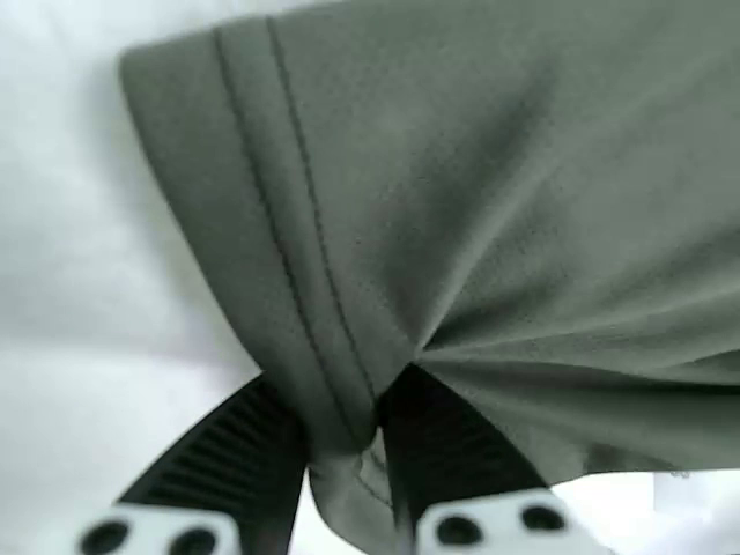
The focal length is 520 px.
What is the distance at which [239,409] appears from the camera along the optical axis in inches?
3.95

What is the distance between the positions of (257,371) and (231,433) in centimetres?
2.9

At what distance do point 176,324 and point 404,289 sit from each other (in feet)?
0.159

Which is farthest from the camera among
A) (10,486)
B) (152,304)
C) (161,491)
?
(10,486)

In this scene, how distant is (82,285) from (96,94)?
0.129 feet

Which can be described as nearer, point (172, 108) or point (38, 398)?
point (172, 108)

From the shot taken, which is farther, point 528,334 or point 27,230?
point 528,334

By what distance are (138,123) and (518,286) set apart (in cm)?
8.3

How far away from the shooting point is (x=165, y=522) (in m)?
0.073

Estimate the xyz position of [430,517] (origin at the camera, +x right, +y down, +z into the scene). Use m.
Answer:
(0.009, 0.034, 0.074)

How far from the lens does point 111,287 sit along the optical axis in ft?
0.330

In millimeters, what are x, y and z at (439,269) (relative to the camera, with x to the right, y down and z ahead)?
(15, -2, 111)

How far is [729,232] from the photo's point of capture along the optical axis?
0.120m

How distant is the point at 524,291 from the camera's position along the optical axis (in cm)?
11.9

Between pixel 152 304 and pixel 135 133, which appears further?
pixel 152 304

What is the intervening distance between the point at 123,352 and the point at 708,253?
0.439 feet

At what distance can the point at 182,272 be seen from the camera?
0.329 feet

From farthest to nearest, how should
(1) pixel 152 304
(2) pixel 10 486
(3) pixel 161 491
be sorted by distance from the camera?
(2) pixel 10 486
(1) pixel 152 304
(3) pixel 161 491

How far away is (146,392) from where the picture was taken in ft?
0.405

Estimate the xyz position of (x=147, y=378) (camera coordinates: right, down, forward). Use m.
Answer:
(-0.051, 0.023, 0.120)

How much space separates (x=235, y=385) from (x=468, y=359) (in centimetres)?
5.7

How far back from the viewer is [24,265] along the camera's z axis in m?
0.095

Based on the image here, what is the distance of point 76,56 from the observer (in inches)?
2.83
